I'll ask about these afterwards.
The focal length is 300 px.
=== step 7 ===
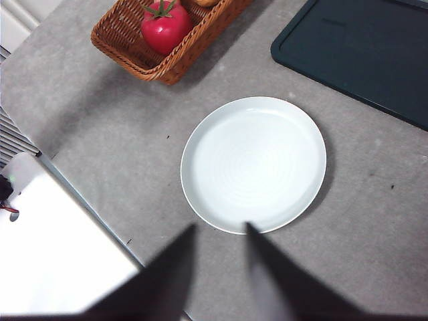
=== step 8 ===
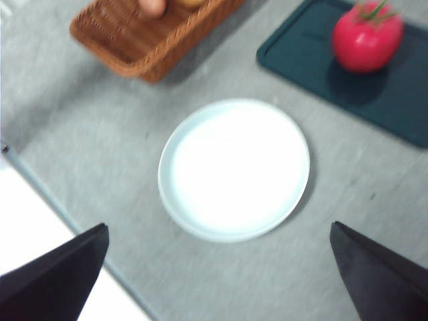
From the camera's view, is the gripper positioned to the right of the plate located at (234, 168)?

no

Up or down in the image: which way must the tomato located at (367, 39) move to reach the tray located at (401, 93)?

down

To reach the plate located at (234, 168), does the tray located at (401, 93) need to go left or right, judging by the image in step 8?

left

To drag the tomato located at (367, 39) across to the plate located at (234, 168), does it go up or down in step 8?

down

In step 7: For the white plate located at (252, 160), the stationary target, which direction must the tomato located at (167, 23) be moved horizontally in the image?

right

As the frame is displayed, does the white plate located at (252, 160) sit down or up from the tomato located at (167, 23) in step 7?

down

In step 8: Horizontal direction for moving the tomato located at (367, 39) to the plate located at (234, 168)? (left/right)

left

